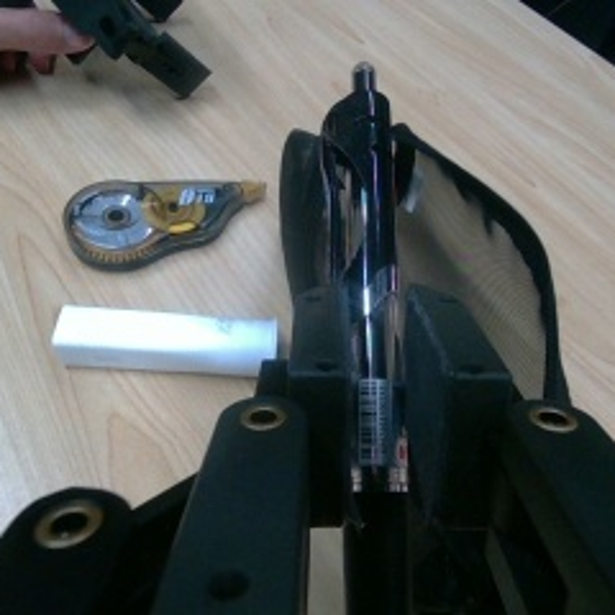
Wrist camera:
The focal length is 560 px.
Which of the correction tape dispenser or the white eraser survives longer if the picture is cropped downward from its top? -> the white eraser
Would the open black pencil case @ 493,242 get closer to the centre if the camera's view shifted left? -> no
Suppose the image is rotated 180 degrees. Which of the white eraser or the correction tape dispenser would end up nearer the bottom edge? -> the correction tape dispenser
